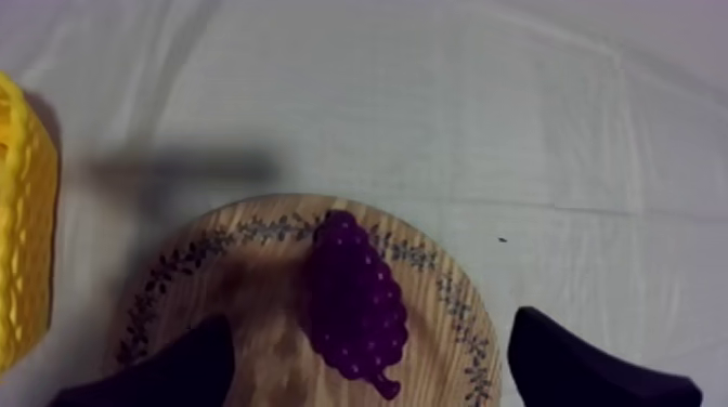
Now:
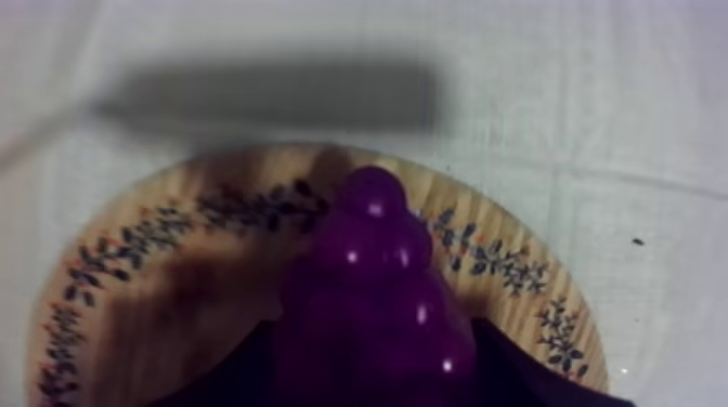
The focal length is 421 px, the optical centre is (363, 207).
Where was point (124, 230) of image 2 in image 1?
[191, 244]
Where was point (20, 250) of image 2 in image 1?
[108, 261]
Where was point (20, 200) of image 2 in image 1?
[110, 228]
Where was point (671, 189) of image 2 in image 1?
[522, 206]
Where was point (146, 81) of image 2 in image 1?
[200, 157]
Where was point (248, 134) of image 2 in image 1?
[264, 188]
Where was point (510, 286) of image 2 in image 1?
[416, 265]
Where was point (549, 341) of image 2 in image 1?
[446, 299]
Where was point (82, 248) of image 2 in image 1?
[162, 257]
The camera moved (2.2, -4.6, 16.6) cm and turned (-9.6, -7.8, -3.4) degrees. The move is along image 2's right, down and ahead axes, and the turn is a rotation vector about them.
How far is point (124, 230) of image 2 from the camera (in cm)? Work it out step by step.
In image 1: (191, 244)
Lens distortion: too large to triangulate
Depth ≈ 19.2 cm
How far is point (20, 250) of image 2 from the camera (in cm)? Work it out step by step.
In image 1: (108, 261)
Lens distortion: too large to triangulate
Depth ≈ 18.6 cm
